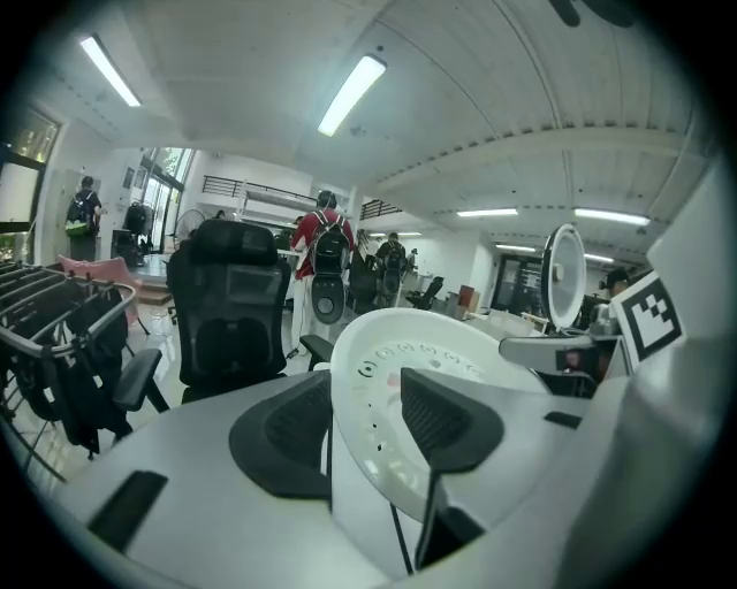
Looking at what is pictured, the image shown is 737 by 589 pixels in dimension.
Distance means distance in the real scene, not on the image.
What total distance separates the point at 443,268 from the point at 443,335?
18.643 feet

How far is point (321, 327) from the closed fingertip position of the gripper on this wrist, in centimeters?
176.6

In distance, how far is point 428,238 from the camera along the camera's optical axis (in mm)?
5502

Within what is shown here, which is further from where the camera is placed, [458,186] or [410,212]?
[410,212]

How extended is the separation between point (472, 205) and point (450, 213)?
2.666ft

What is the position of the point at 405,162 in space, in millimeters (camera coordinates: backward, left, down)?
(-2527, -688, -2139)

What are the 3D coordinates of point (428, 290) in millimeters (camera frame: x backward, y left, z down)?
(-3741, -1419, 43)

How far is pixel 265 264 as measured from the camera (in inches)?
27.12

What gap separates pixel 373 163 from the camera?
8.988ft

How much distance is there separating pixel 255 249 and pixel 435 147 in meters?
2.692

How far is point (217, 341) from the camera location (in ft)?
1.883

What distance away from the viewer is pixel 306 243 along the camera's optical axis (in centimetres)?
147.0

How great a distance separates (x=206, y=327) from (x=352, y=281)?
2.097 meters

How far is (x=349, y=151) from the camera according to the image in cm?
242.8

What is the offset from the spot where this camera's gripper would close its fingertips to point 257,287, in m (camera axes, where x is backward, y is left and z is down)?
(-0.566, 0.471, -0.060)

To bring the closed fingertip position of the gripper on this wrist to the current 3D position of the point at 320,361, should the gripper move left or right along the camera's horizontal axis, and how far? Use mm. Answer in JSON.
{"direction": "left", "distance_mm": 153}

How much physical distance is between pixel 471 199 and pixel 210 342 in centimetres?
445.9

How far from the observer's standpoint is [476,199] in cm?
307.9

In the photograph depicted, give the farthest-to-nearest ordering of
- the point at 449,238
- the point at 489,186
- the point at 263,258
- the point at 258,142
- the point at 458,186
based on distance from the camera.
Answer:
1. the point at 449,238
2. the point at 458,186
3. the point at 489,186
4. the point at 258,142
5. the point at 263,258

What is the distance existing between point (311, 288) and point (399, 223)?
4801 millimetres

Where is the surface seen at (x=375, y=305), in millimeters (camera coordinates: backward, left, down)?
(-2679, -164, 263)

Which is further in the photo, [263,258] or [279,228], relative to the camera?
[279,228]

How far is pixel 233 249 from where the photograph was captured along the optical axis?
581mm

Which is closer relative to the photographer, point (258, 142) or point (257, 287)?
point (257, 287)

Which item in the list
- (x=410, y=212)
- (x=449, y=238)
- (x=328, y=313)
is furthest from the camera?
(x=449, y=238)

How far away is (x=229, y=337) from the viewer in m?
0.613

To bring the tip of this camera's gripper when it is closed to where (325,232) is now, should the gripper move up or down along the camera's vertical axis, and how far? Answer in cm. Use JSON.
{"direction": "up", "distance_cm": 52.4}
